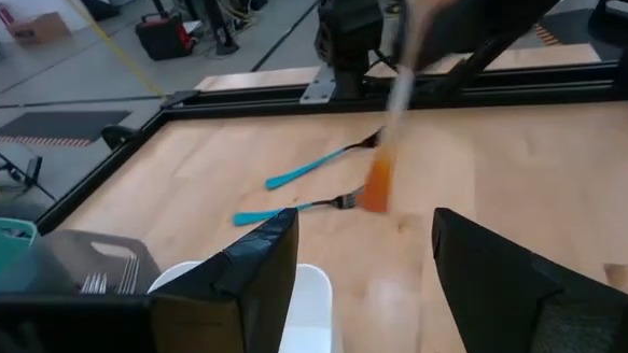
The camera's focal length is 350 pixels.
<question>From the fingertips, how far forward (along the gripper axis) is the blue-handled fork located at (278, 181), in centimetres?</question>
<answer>31.7</answer>
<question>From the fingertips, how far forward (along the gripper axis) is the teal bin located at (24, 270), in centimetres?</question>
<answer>17.4</answer>
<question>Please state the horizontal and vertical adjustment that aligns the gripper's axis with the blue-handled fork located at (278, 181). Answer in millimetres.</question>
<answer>80 to the left, then 112 down</answer>
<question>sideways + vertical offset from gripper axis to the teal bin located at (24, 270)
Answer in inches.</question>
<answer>11.8 to the left, then 5.7 down</answer>
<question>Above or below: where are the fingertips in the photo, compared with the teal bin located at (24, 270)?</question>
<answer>above</answer>
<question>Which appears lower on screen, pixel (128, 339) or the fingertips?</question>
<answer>pixel (128, 339)</answer>
